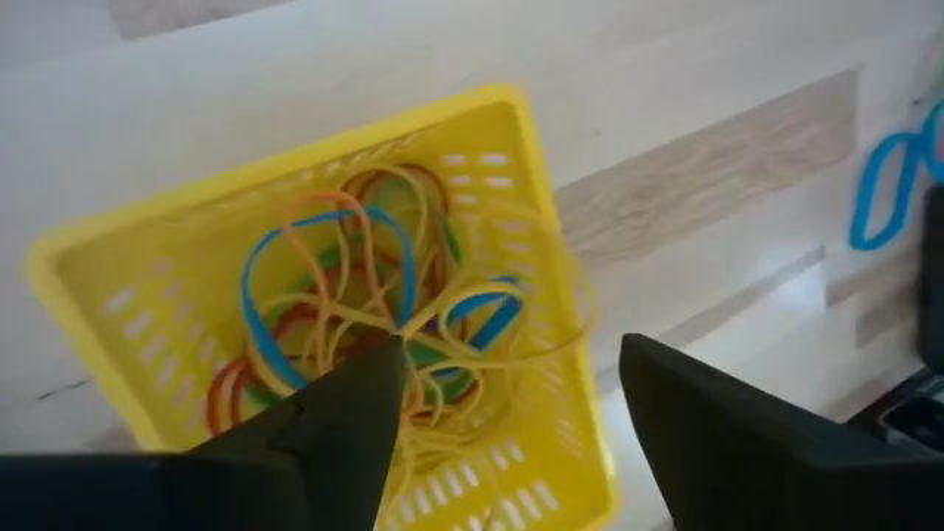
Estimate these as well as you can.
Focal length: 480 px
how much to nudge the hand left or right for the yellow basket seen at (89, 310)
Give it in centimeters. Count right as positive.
-9.0

